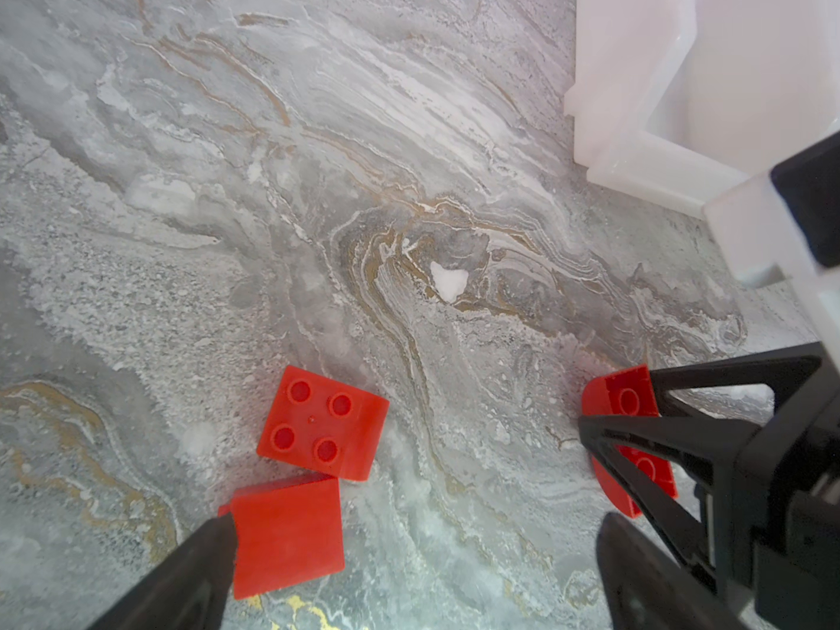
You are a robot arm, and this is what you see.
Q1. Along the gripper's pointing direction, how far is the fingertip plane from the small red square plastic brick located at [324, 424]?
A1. About 2.3 in.

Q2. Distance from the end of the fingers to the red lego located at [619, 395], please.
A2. About 5.8 in.

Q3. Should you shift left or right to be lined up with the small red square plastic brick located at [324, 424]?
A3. Left.

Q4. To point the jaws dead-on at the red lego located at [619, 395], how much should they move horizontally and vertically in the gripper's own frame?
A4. 4.1 in right / 1.5 in down.

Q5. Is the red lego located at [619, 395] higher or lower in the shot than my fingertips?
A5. Higher.

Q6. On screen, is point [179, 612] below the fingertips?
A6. Yes.

